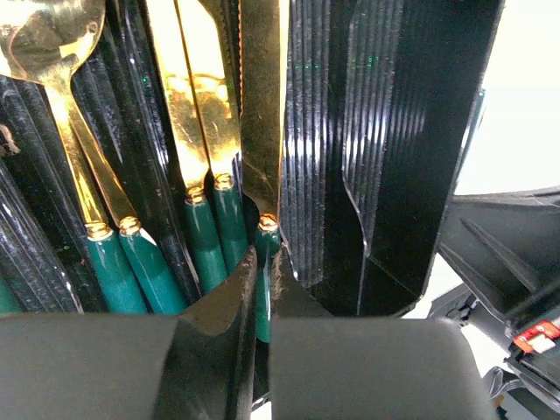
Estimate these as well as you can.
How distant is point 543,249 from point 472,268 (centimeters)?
3.6cm.
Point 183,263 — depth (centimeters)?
15.7cm.
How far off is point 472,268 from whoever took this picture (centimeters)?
19.4cm.
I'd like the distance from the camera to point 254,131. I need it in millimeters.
131mm.
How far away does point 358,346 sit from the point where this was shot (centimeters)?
3.2cm.
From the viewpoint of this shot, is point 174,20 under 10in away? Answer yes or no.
Yes.
